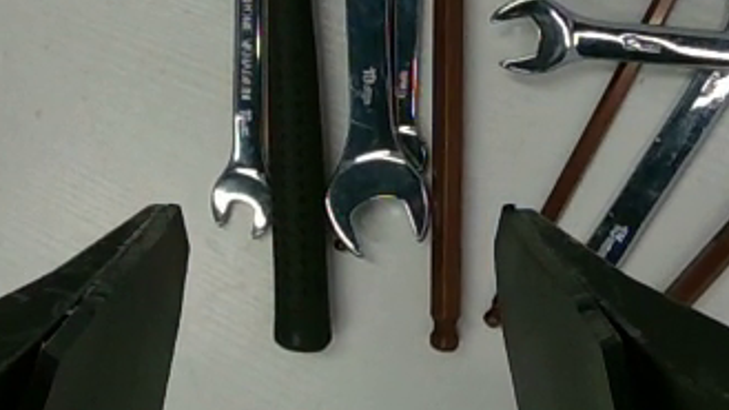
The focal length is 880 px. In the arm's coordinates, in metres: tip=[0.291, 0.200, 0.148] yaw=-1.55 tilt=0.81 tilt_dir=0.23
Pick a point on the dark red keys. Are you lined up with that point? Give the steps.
Dark red keys: at (448, 65)
Going straight down, the gripper lands at: (436, 136)
Offset right in the image ≈ 0.004 m
Offset up in the image ≈ 0.023 m
Image right, in the arm's axes = (cos(yaw), sin(yaw)) = (cos(-1.55), sin(-1.55)) = (0.021, -1.000)
Image up, in the arm's axes = (-sin(yaw), cos(yaw)) = (1.000, 0.021)
Move = offset right × image right + offset up × image up = 0.004 × (0.021, -1.000) + 0.023 × (1.000, 0.021) = (0.023, -0.004) m
Goal = tip + move = (0.291, 0.200) + (0.023, -0.004) = (0.314, 0.196) m
Distance to move = √(0.023² + (-0.004)²) = 0.023 m
Lined up (within 0.02 m)? 0.023 ≥ 0.02, so no
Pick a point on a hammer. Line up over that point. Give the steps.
Hammer: at (293, 18)
Going straight down, the gripper lands at: (436, 136)
Offset right in the image ≈ -0.046 m
Offset up in the image ≈ 0.039 m
Image right, in the arm's axes = (cos(yaw), sin(yaw)) = (cos(-1.55), sin(-1.55)) = (0.021, -1.000)
Image up, in the arm's axes = (-sin(yaw), cos(yaw)) = (1.000, 0.021)
Move = offset right × image right + offset up × image up = -0.046 × (0.021, -1.000) + 0.039 × (1.000, 0.021) = (0.038, 0.047) m
Goal = tip + move = (0.291, 0.200) + (0.038, 0.047) = (0.329, 0.247) m
Distance to move = √(0.038² + 0.047²) = 0.060 m
Lined up already (within 0.02 m)? 0.060 ≥ 0.02, so no
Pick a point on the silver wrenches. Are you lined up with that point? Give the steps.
Silver wrenches: at (366, 18)
Going straight down, the gripper lands at: (436, 136)
Offset right in the image ≈ -0.022 m
Offset up in the image ≈ 0.038 m
Image right, in the arm's axes = (cos(yaw), sin(yaw)) = (cos(-1.55), sin(-1.55)) = (0.021, -1.000)
Image up, in the arm's axes = (-sin(yaw), cos(yaw)) = (1.000, 0.021)
Move = offset right × image right + offset up × image up = -0.022 × (0.021, -1.000) + 0.038 × (1.000, 0.021) = (0.038, 0.023) m
Goal = tip + move = (0.291, 0.200) + (0.038, 0.023) = (0.329, 0.223) m
Distance to move = √(0.038² + 0.023²) = 0.044 m
Lined up (within 0.02 m)? 0.044 ≥ 0.02, so no
